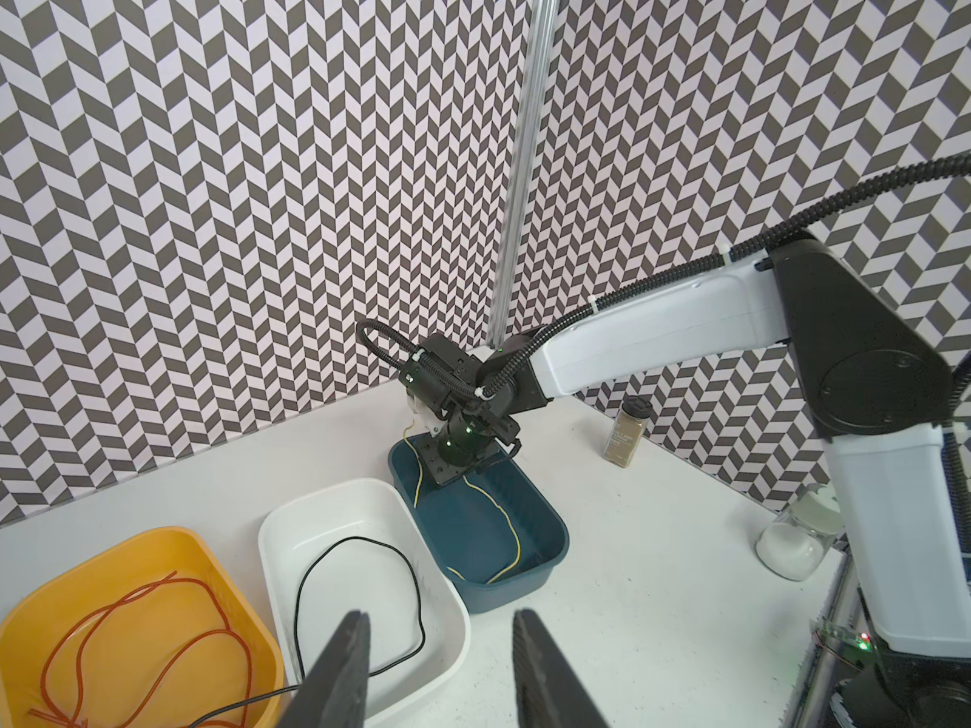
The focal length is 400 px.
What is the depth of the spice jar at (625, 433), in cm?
63.9
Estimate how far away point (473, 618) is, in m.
0.466
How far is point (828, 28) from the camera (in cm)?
46.0
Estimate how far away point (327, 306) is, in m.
0.689
